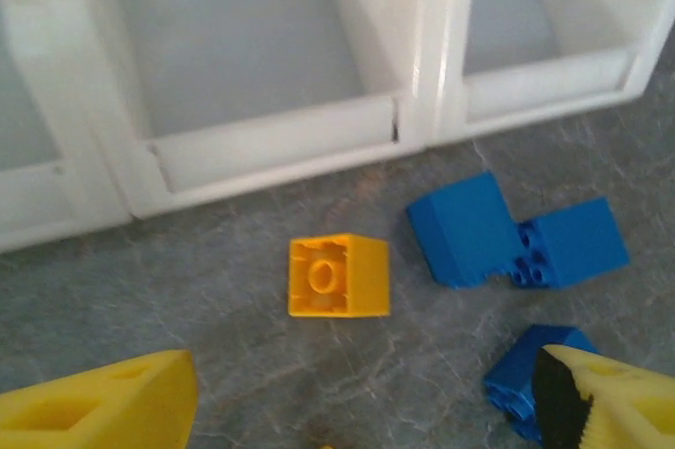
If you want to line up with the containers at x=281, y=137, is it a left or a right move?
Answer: left
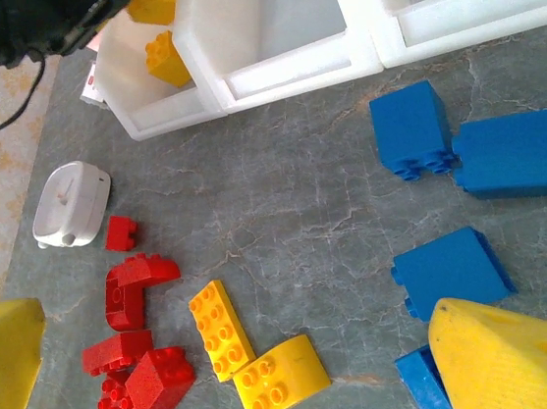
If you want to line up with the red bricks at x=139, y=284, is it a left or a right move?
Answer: left
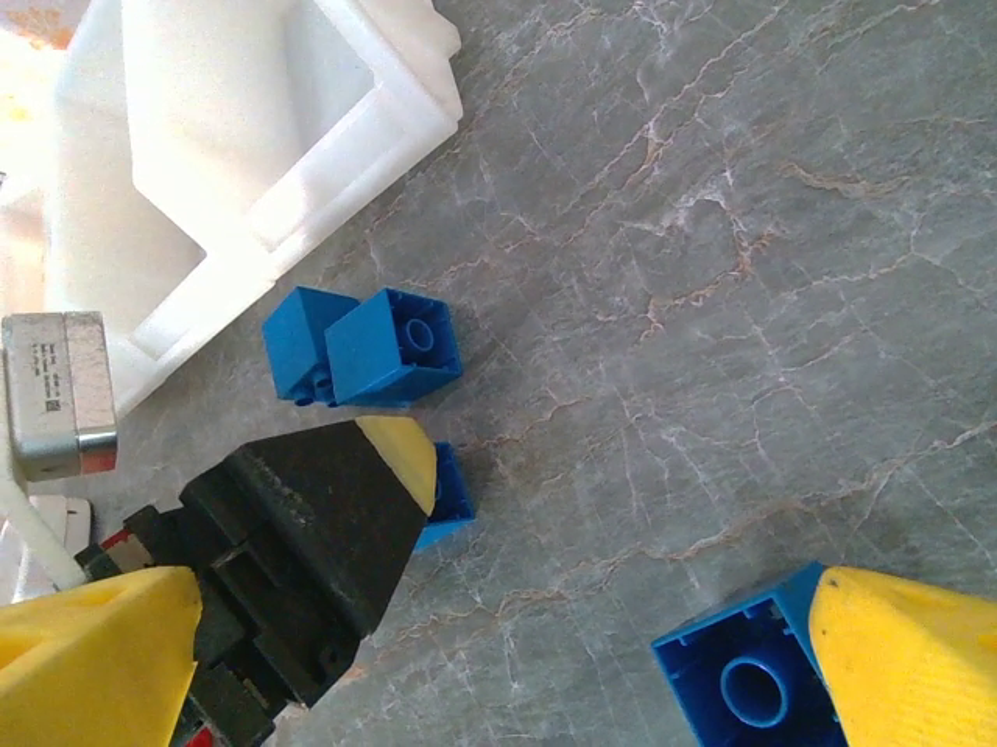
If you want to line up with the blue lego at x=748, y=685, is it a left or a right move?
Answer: right
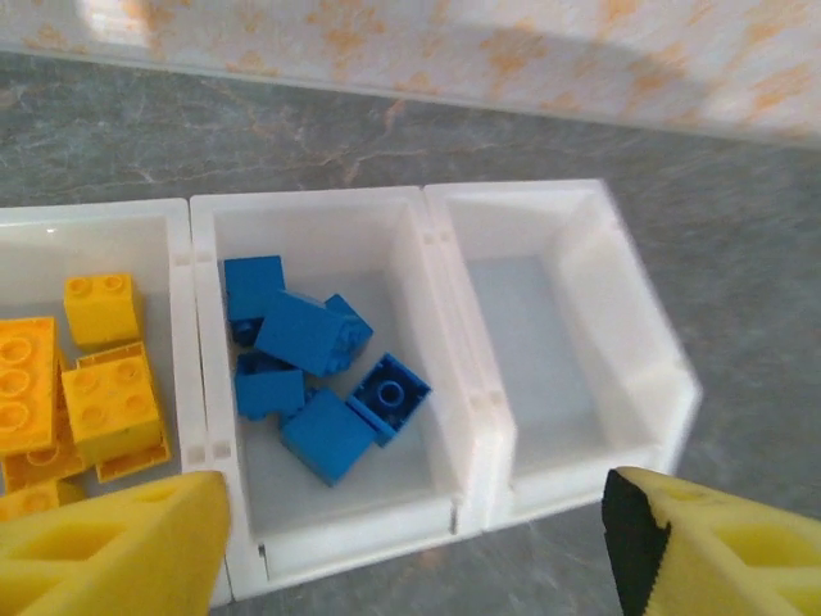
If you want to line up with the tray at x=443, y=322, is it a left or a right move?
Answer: right
